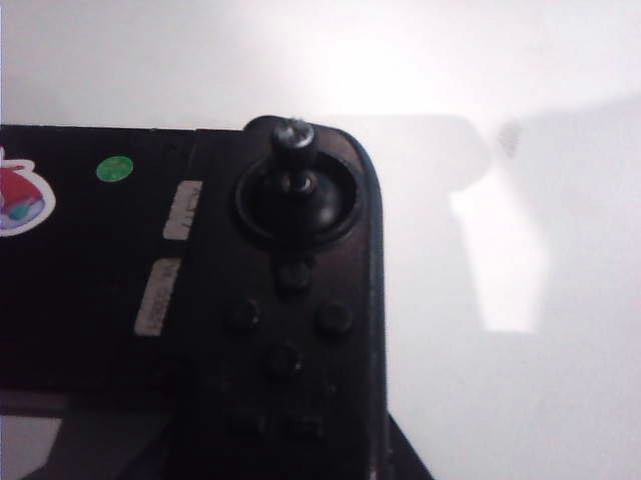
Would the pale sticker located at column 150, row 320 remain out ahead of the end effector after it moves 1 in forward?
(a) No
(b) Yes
a
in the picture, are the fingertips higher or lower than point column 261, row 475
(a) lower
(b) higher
b
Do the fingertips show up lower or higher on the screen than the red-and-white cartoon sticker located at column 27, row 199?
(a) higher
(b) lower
b
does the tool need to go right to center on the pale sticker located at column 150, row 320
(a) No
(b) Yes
a
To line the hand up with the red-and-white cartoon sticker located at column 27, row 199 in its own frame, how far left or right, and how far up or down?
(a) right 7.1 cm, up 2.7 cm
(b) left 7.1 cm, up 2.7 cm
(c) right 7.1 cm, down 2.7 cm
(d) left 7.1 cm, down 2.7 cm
b
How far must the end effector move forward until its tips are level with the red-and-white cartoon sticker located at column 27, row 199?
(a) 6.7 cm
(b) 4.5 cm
b
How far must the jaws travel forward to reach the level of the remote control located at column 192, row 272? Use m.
0.016 m
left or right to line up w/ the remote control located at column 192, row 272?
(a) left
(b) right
a
